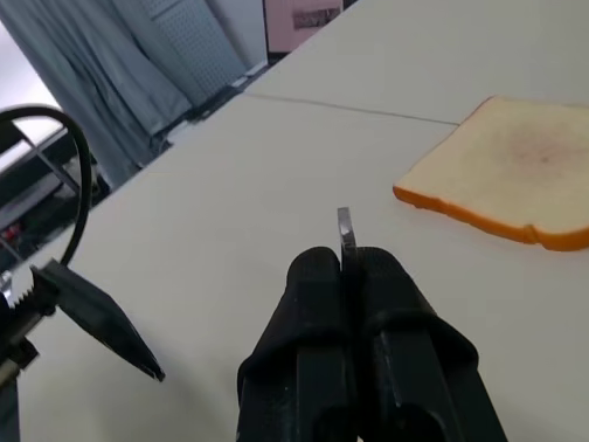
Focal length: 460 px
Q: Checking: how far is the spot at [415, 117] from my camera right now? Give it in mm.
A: 394 millimetres
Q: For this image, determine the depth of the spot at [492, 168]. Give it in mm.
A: 288 millimetres
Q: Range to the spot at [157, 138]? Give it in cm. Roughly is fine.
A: 143 centimetres
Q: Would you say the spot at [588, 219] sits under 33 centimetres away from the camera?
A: yes
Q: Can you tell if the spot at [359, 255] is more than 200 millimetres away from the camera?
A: no
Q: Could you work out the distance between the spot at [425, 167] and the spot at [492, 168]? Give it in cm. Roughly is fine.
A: 5 centimetres
